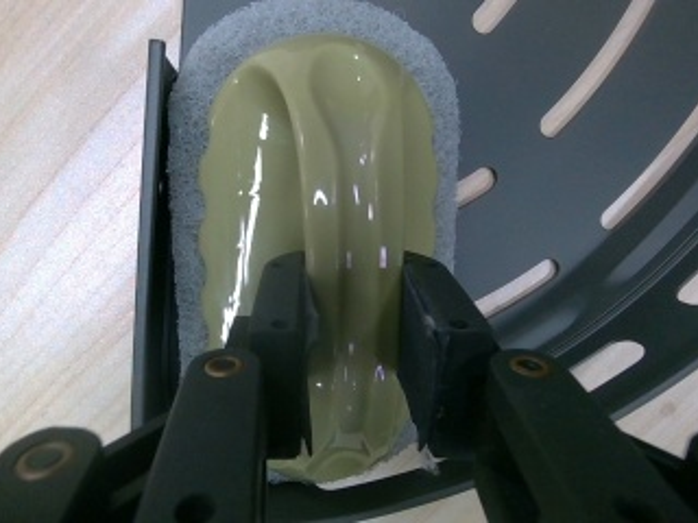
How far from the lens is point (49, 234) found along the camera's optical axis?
138 mm

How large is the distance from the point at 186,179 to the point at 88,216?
0.179ft

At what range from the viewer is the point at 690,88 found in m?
0.172

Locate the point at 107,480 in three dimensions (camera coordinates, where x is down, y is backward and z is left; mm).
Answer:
(29, -60, 32)

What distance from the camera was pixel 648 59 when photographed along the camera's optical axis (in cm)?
16.7

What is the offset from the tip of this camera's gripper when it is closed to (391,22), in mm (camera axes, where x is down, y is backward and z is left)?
(-65, -2, -11)

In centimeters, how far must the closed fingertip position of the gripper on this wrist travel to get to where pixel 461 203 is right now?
6.8

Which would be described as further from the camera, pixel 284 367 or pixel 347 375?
pixel 347 375

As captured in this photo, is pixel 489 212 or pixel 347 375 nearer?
pixel 347 375

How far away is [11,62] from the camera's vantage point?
0.418ft

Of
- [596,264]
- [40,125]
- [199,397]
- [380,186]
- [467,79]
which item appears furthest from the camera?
[596,264]

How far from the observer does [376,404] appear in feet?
0.322

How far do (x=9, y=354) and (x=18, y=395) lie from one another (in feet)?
0.047

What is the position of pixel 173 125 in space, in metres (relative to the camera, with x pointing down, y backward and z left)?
(-0.031, -0.105, 0.040)

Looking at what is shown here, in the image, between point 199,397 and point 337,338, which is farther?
point 337,338

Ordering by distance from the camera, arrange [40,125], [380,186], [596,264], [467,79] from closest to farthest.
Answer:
[380,186]
[40,125]
[467,79]
[596,264]

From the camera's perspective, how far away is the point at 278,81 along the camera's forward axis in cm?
9.2

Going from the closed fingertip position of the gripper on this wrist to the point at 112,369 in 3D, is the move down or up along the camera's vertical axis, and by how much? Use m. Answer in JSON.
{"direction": "down", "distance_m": 0.028}

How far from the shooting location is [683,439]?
200 mm

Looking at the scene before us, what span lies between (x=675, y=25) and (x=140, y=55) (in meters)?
0.173

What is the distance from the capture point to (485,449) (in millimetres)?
78

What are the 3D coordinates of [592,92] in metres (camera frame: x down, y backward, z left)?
(-0.056, -0.165, -0.080)

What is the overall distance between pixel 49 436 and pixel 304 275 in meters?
0.050

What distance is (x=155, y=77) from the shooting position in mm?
91

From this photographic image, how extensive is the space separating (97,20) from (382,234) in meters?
0.108

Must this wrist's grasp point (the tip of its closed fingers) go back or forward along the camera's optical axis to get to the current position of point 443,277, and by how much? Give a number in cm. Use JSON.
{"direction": "back", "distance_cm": 2.0}

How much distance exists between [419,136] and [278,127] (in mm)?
32
